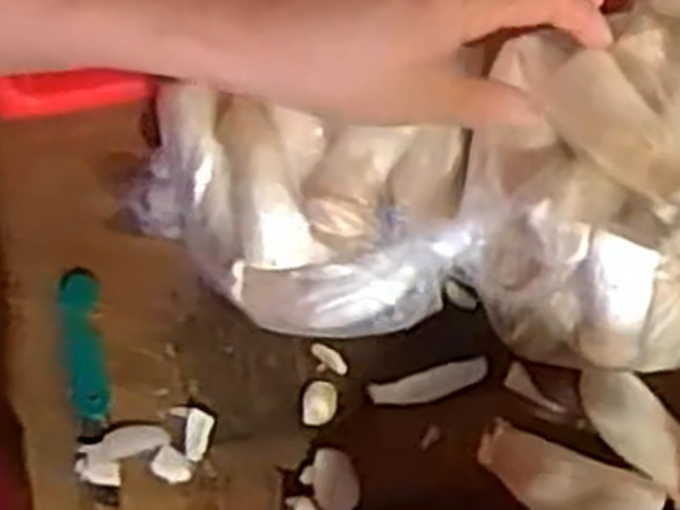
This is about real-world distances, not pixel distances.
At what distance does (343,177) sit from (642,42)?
0.15 m

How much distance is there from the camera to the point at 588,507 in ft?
1.84

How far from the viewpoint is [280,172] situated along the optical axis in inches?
21.80

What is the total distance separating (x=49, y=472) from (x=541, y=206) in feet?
0.91

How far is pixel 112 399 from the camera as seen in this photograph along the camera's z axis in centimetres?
62.6

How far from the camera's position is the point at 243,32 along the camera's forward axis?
0.47 metres

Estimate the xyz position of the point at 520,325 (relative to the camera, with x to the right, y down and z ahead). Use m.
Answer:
(0.086, 0.034, 0.582)

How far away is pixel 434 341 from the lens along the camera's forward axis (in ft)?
2.03

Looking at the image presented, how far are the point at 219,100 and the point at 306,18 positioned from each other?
103 millimetres

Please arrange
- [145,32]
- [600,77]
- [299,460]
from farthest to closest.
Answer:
[299,460] > [600,77] > [145,32]

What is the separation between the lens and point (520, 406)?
605 millimetres

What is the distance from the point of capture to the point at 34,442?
622 mm

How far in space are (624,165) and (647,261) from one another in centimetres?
4.5

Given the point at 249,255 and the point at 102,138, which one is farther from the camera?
the point at 102,138

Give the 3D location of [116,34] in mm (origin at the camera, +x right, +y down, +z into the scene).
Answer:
(-82, -81, 467)

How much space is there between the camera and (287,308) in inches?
22.33

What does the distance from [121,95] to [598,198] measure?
0.26m

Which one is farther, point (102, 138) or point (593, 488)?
point (102, 138)

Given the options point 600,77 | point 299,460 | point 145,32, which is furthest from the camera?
point 299,460

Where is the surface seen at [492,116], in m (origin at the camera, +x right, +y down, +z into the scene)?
(0.061, -0.056, 0.495)

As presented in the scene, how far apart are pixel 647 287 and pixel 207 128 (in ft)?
0.68

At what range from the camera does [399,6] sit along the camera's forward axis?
0.46 m
